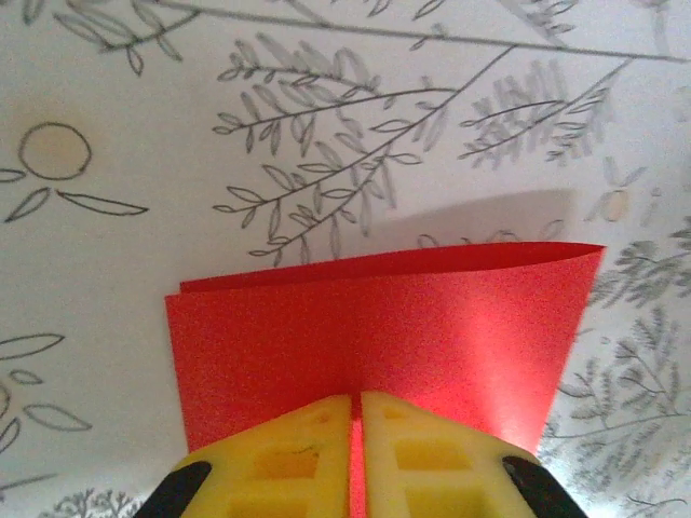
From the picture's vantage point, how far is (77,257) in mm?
64

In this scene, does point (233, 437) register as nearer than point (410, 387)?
Yes

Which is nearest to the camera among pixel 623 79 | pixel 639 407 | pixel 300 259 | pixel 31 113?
pixel 31 113

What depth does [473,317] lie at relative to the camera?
0.326 feet

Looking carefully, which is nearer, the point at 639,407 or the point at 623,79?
the point at 623,79

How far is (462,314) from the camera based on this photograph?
0.098m

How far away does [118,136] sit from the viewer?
0.062 metres

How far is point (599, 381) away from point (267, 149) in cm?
14.3

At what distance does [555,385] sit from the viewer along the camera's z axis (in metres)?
0.123

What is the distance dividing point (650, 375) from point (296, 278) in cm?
16.0

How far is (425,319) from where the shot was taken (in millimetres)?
94

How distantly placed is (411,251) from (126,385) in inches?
2.41

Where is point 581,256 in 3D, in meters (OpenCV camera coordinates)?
(0.063, -0.001, 0.113)

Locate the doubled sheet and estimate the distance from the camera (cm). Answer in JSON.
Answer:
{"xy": [378, 324], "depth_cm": 8.9}

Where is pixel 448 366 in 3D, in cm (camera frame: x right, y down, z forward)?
(2.4, 2.6, 10.2)

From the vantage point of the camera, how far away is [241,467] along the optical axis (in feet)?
0.205

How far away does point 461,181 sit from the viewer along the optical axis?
0.303ft

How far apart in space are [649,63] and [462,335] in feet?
0.278
